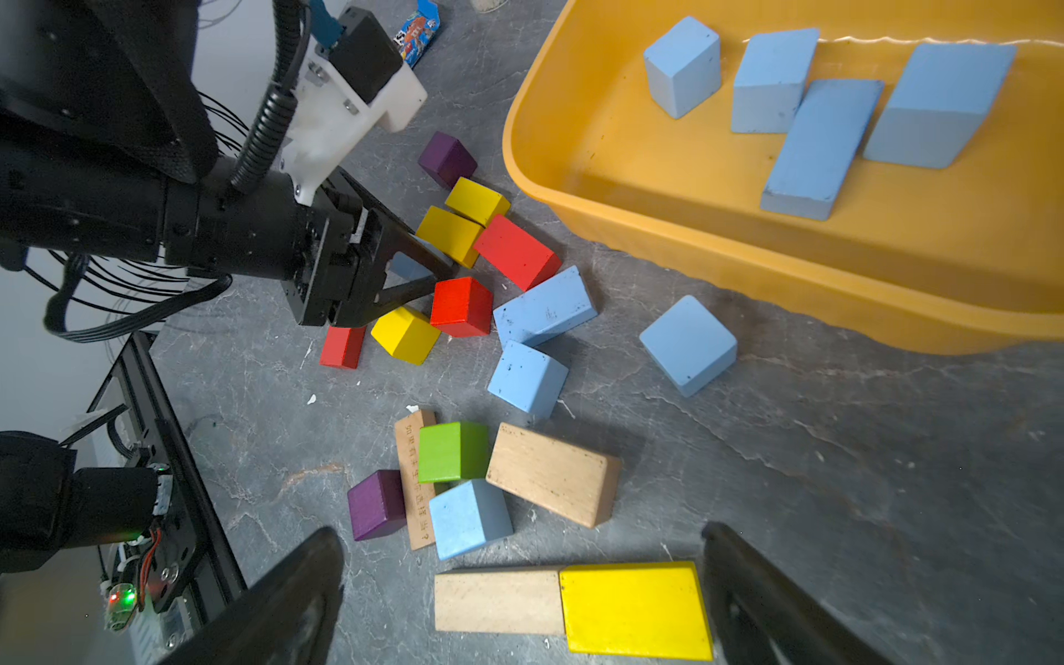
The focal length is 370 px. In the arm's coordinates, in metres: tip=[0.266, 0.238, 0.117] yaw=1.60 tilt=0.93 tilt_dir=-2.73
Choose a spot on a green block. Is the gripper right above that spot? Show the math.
Green block: at (452, 458)
Spot straight below the gripper: (615, 518)
Error right in the image: about -0.083 m
Error up in the image: about 0.026 m
Image right, in the arm's axes = (cos(yaw), sin(yaw)) = (cos(1.60), sin(1.60)) = (-0.029, 1.000)
Image up, in the arm's axes = (-sin(yaw), cos(yaw)) = (-1.000, -0.029)
Move = error right * image right + error up * image up = -0.083 * (-0.029, 1.000) + 0.026 * (-1.000, -0.029) = (-0.024, -0.084) m
Target = tip + move = (0.266, 0.238) + (-0.024, -0.084) = (0.242, 0.154) m
Length of the move = sqrt((-0.024)^2 + (-0.084)^2) = 0.087 m
Lined up (within 0.02 m)? 0.087 >= 0.02, so no
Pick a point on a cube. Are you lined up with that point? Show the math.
Cube: at (689, 342)
Spot straight below the gripper: (615, 518)
Error right in the image: about 0.044 m
Error up in the image: about 0.069 m
Image right, in the arm's axes = (cos(yaw), sin(yaw)) = (cos(1.60), sin(1.60)) = (-0.029, 1.000)
Image up, in the arm's axes = (-sin(yaw), cos(yaw)) = (-1.000, -0.029)
Move = error right * image right + error up * image up = 0.044 * (-0.029, 1.000) + 0.069 * (-1.000, -0.029) = (-0.070, 0.042) m
Target = tip + move = (0.266, 0.238) + (-0.070, 0.042) = (0.196, 0.280) m
Length of the move = sqrt((-0.070)^2 + 0.042^2) = 0.082 m
Lined up (within 0.02 m)? 0.082 >= 0.02, so no
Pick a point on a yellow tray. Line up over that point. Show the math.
Yellow tray: at (929, 266)
Spot straight below the gripper: (615, 518)
Error right in the image: about 0.139 m
Error up in the image: about 0.093 m
Image right, in the arm's axes = (cos(yaw), sin(yaw)) = (cos(1.60), sin(1.60)) = (-0.029, 1.000)
Image up, in the arm's axes = (-sin(yaw), cos(yaw)) = (-1.000, -0.029)
Move = error right * image right + error up * image up = 0.139 * (-0.029, 1.000) + 0.093 * (-1.000, -0.029) = (-0.097, 0.136) m
Target = tip + move = (0.266, 0.238) + (-0.097, 0.136) = (0.169, 0.374) m
Length of the move = sqrt((-0.097)^2 + 0.136^2) = 0.167 m
Already lined up (within 0.02 m)? 0.167 >= 0.02, so no
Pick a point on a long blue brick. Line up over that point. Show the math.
Long blue brick: at (837, 107)
Spot straight below the gripper: (615, 518)
Error right in the image: about 0.123 m
Error up in the image: about 0.167 m
Image right, in the arm's axes = (cos(yaw), sin(yaw)) = (cos(1.60), sin(1.60)) = (-0.029, 1.000)
Image up, in the arm's axes = (-sin(yaw), cos(yaw)) = (-1.000, -0.029)
Move = error right * image right + error up * image up = 0.123 * (-0.029, 1.000) + 0.167 * (-1.000, -0.029) = (-0.171, 0.118) m
Target = tip + move = (0.266, 0.238) + (-0.171, 0.118) = (0.095, 0.356) m
Length of the move = sqrt((-0.171)^2 + 0.118^2) = 0.208 m
Already lined up (within 0.02 m)? 0.208 >= 0.02, so no
